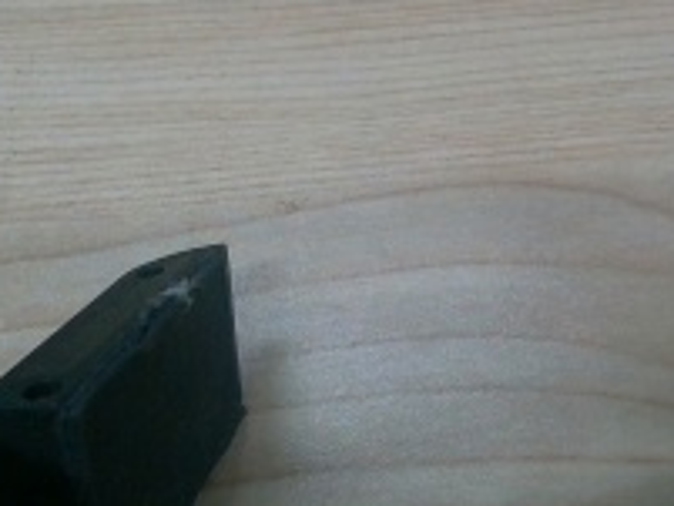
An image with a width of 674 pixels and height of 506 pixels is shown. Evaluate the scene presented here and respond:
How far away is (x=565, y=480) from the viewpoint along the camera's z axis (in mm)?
112

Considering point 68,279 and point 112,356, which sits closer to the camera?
point 112,356

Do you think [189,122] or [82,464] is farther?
[189,122]

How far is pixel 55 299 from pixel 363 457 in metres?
0.060

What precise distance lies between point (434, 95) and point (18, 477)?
10.7 cm

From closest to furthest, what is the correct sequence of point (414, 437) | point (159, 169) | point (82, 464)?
point (82, 464) < point (414, 437) < point (159, 169)

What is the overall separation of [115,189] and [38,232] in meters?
0.015

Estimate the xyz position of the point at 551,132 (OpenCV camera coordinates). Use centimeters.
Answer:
(4.3, -2.4, 14.1)

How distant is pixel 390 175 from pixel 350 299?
26 millimetres

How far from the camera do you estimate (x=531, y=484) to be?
113 mm

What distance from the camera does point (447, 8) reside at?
6.17 inches

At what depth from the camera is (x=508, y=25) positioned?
0.153 meters

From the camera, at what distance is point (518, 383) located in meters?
0.120

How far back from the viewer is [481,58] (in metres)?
0.150

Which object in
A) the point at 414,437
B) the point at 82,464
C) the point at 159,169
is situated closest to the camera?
the point at 82,464

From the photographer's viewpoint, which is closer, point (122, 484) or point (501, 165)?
point (122, 484)

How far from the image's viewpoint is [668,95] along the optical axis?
142 millimetres

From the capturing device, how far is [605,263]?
0.419ft

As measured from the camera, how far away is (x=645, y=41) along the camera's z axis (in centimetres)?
14.8

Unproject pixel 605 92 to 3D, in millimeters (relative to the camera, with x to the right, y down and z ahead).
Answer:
(55, -33, 144)

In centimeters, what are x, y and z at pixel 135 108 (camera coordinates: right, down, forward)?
(-3.9, -2.8, 15.2)
